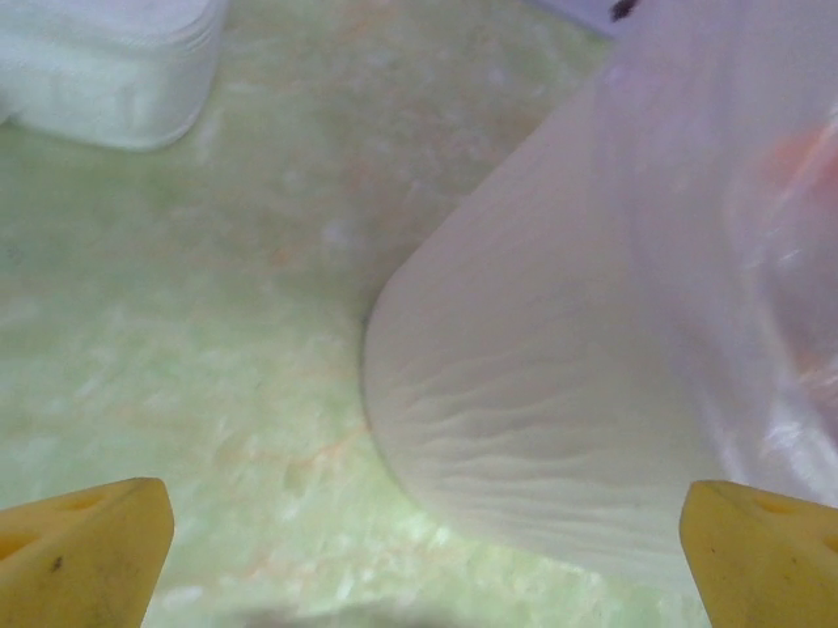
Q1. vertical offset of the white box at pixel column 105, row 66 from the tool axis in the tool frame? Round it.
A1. The gripper should go 6 cm up.

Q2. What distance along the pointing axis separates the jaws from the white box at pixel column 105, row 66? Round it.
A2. About 18 cm.

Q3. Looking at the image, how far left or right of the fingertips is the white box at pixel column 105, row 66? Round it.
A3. My estimate is 15 cm left.

